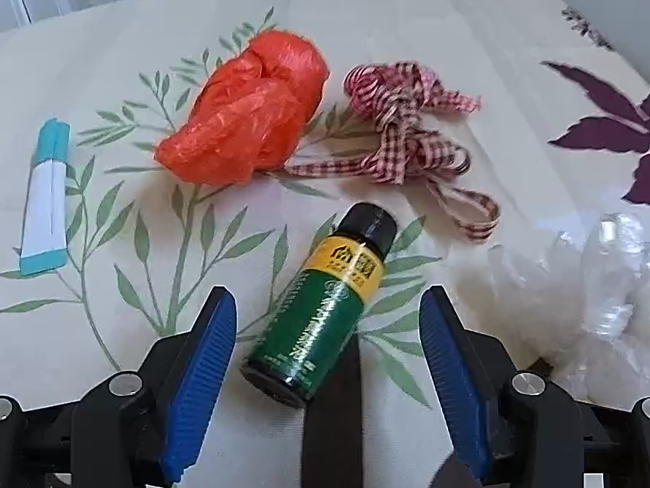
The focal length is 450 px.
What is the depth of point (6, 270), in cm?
15.9
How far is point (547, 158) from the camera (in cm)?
19.1
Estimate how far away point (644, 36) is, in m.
0.50
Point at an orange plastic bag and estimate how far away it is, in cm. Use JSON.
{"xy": [255, 104], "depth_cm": 15.1}
